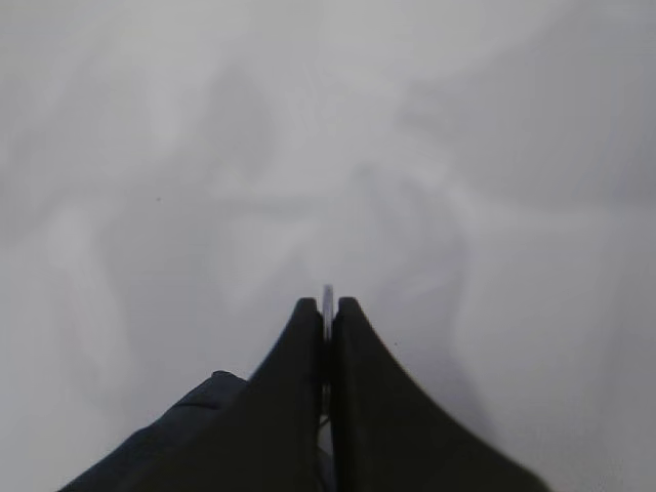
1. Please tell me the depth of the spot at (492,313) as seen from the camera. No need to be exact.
The camera is 24cm from the spot at (492,313).
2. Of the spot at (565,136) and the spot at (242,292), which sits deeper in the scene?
The spot at (242,292) is farther.
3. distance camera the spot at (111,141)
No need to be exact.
Maybe 40cm.
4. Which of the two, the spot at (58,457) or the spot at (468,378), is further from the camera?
It would be the spot at (58,457).
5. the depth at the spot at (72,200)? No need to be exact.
Around 40cm.
